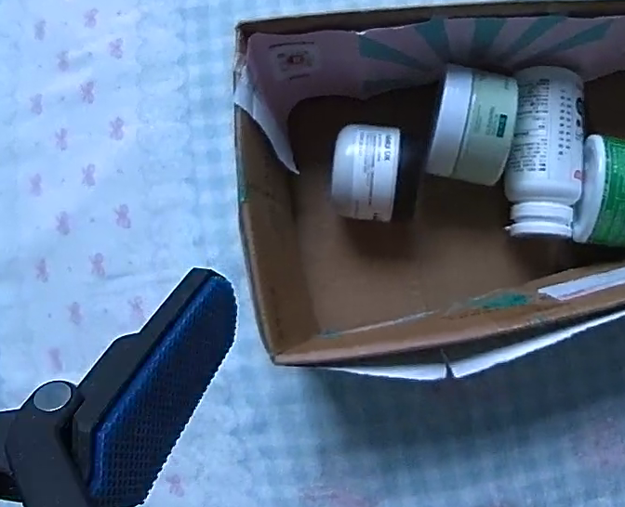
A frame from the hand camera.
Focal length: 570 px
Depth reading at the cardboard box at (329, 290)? 41.1 centimetres.
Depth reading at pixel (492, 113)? 33.8 centimetres.
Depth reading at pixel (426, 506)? 39.3 centimetres.
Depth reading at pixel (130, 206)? 43.5 centimetres.
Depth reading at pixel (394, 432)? 40.1 centimetres.
